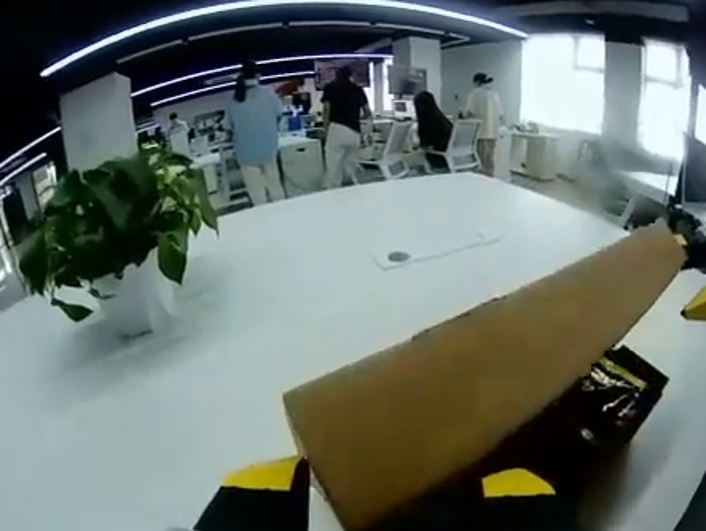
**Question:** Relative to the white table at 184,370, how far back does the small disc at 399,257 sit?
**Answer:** ~231 mm.

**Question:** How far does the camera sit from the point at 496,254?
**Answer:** ~616 mm.

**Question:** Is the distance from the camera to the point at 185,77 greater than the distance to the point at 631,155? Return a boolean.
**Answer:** True

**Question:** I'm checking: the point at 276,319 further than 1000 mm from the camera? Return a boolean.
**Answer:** False

